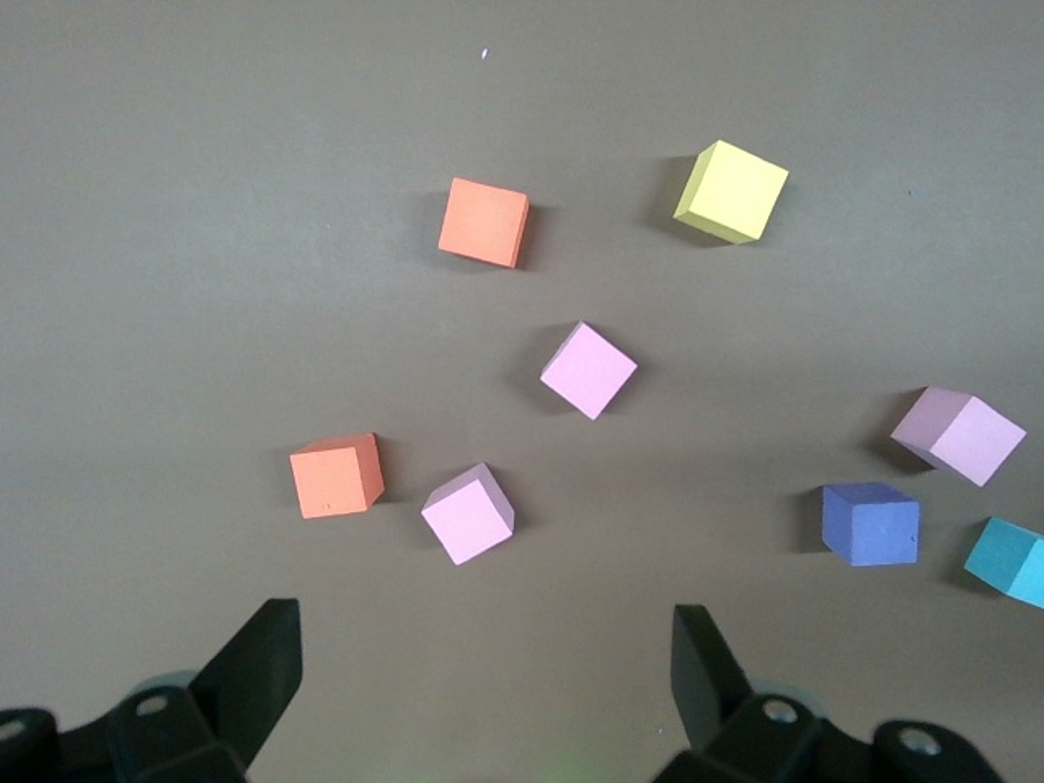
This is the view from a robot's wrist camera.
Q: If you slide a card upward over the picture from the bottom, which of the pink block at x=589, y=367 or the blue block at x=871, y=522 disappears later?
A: the pink block
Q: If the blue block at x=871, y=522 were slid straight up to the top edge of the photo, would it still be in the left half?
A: no
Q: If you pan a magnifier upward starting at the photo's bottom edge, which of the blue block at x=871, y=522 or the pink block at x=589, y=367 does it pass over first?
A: the blue block
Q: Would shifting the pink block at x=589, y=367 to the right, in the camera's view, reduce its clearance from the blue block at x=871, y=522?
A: yes
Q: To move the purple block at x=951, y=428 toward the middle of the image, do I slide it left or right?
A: left
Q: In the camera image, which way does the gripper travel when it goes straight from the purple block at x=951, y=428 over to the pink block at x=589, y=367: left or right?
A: left
